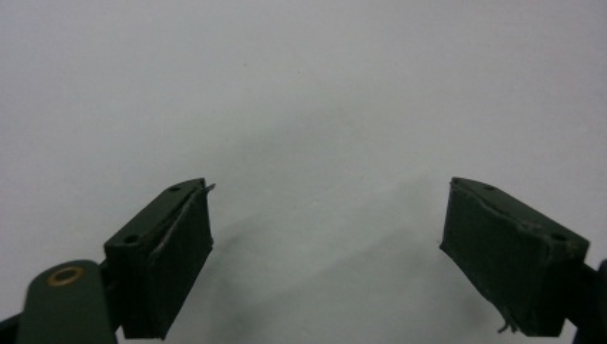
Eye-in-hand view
Which one is deeper in the image, pixel (561, 132) or pixel (536, 284)?
Pixel (561, 132)

By what amount is pixel (440, 129) deeper than pixel (169, 194)? Answer in cm.
Approximately 6.1 cm

What distance separates pixel (579, 96) from the camera? Answer in cm.
Approximately 15.2 cm

If I'm looking through this camera, how far away is pixel (193, 187)? Answer in cm.
Approximately 8.4 cm

If I'm looking through this camera, how far away is pixel (229, 112)? Answer in cm.
Approximately 14.2 cm

Estimate the distance that separates pixel (536, 284) and pixel (440, 129). Answer in cm.
Approximately 9.0 cm

